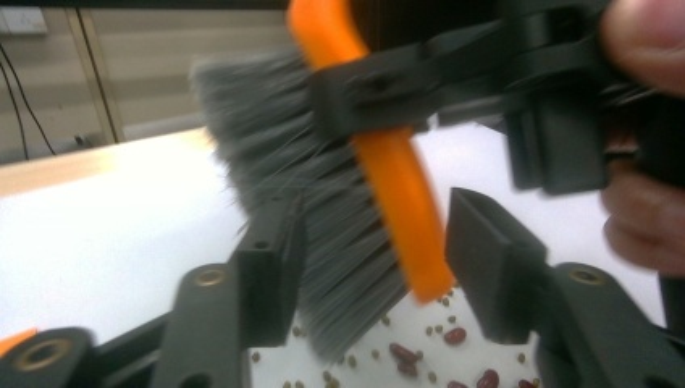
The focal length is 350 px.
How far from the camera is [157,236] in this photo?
26.5cm

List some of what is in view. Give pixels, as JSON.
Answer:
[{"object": "bristles", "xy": [309, 201]}]

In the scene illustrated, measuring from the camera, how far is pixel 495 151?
0.46m

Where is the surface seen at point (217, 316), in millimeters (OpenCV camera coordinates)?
(-25, 24, 69)

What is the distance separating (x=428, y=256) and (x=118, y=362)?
0.09 meters

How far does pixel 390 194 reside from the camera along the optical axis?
0.10 m

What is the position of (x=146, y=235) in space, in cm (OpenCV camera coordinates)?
(-14.9, 3.1, 26.5)

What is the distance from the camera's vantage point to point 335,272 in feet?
0.47

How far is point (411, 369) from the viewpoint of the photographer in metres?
0.20

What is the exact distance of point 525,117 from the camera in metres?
0.08

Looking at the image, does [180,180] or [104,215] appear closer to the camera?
[104,215]

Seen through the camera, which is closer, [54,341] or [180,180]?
[54,341]

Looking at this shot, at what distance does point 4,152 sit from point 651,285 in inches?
59.81

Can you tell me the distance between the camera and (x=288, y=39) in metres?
1.53

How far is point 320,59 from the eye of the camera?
0.334 feet

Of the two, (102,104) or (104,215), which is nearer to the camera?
(104,215)

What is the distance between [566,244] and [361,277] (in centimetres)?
24.5
